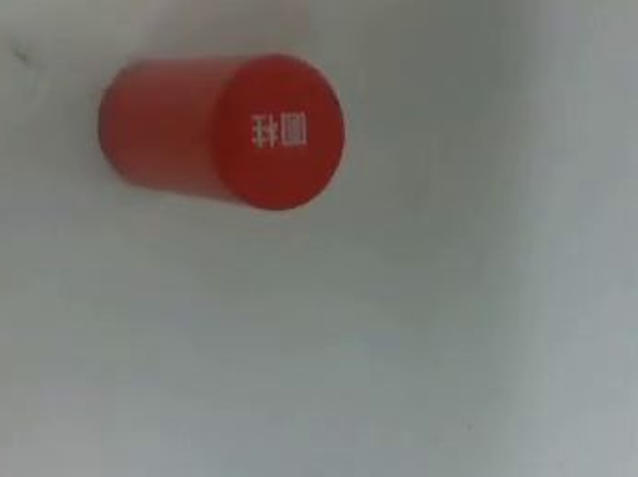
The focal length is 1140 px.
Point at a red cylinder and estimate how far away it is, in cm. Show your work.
Position in the image: (249, 131)
Endpoints: (221, 58), (221, 198)
Apparent span = 198 - 58 = 140 px
Physical span: about 2.7 cm
Distance = focal length * physical span / apparent span = 1140 * 2.7 / 140 = 22.0 cm
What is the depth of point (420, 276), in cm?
31.3
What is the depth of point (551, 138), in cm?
32.9
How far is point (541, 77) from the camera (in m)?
0.324
